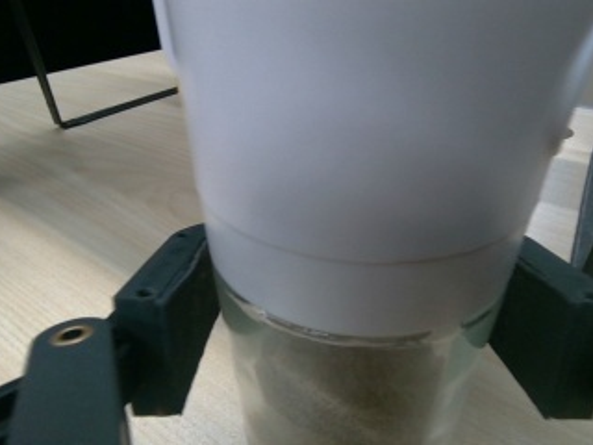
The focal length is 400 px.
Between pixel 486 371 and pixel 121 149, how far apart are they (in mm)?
401

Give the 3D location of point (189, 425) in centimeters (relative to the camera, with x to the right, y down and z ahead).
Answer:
(-4.7, 9.0, 17.8)

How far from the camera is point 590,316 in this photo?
67mm

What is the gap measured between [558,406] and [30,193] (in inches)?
15.93

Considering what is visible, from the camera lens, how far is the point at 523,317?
0.080 m

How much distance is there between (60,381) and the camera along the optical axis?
56mm

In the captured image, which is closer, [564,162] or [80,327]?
[80,327]

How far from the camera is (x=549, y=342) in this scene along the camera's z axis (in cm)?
7.3

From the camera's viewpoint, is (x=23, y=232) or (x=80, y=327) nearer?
(x=80, y=327)

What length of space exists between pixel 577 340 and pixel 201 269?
0.237 feet

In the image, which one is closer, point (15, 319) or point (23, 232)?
point (15, 319)

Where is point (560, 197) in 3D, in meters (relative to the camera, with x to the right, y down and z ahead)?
(0.229, -0.022, 0.340)

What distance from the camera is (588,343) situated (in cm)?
6.9

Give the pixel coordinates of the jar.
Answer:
[360, 279]

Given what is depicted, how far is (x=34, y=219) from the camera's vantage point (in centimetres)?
32.2

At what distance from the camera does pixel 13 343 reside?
219 mm

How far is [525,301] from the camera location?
0.079m

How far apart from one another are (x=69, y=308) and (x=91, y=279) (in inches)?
1.03
